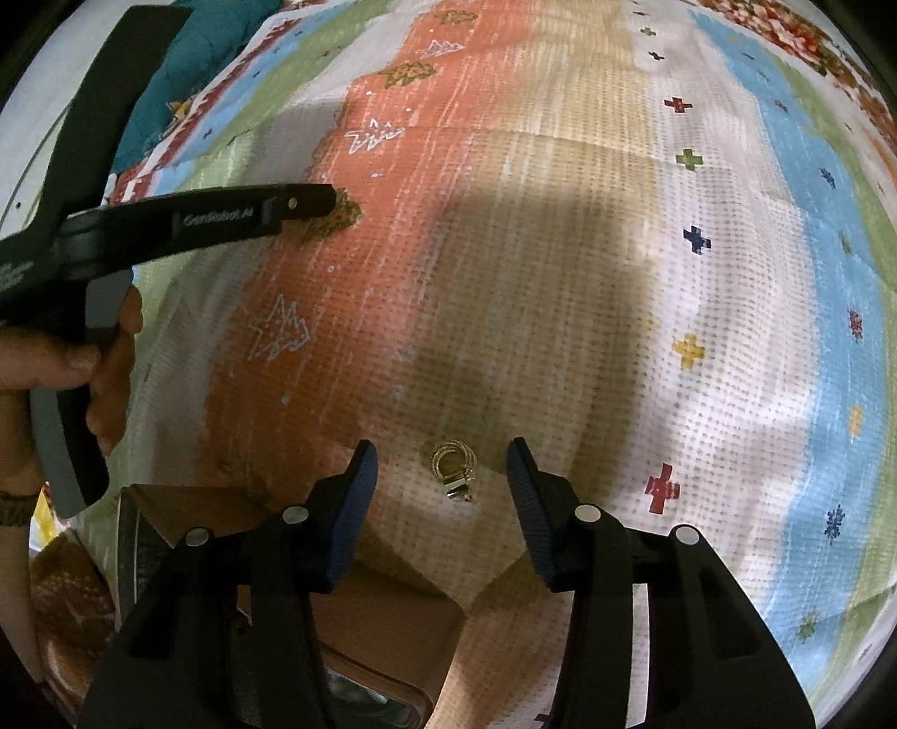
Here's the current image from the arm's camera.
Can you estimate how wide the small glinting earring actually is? Looks like 1.7 centimetres.
